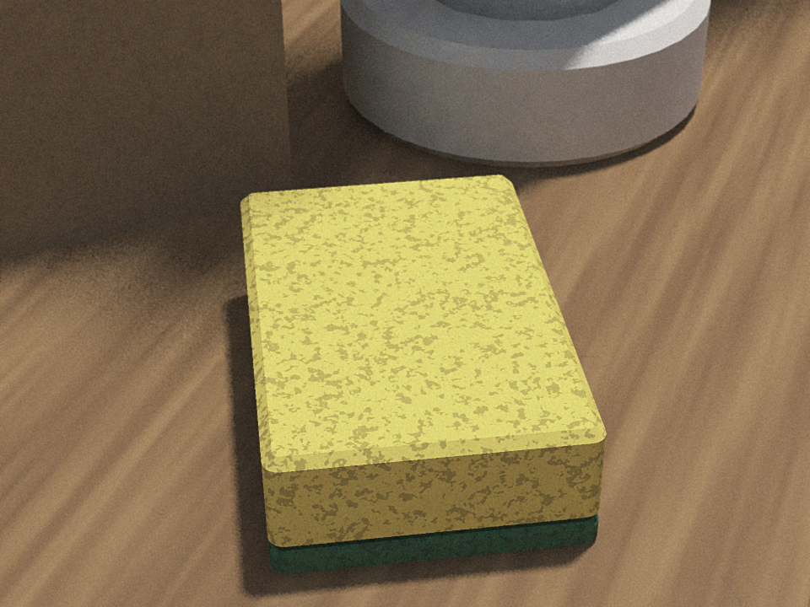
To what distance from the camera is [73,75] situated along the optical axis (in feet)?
1.168

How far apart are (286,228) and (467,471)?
0.084 m

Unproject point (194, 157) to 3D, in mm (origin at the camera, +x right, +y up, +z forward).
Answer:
(-53, 37, 380)

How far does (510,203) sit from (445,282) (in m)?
0.035

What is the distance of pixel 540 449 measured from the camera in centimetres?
27.3

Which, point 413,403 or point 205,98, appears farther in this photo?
point 205,98

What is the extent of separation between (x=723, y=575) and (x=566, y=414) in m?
0.043

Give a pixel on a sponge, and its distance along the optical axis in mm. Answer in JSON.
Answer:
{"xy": [413, 378], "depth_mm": 287}

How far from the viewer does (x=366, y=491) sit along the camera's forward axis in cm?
27.3

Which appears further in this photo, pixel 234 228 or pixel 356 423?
pixel 234 228

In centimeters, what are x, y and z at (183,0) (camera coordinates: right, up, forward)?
(-5.3, 7.2, 35.6)

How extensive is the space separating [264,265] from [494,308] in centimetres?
5.1

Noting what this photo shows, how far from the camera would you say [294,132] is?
0.428 m

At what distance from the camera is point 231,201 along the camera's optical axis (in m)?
0.391

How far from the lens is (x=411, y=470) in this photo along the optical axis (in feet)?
0.891

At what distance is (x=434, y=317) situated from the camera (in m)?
0.303

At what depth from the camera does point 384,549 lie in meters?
0.282

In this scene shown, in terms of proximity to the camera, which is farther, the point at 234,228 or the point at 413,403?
the point at 234,228
